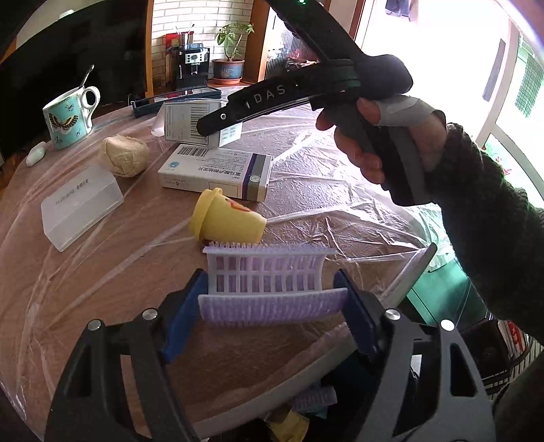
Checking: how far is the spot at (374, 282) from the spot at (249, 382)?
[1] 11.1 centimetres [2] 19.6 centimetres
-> 1
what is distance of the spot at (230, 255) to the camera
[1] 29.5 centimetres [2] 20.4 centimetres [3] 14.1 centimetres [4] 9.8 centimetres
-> 4
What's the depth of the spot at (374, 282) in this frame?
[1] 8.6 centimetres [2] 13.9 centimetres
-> 2
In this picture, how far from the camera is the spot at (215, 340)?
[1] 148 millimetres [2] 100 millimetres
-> 2
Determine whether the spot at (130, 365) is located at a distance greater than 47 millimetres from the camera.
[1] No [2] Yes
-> 2
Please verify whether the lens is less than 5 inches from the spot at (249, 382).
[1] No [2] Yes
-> 2
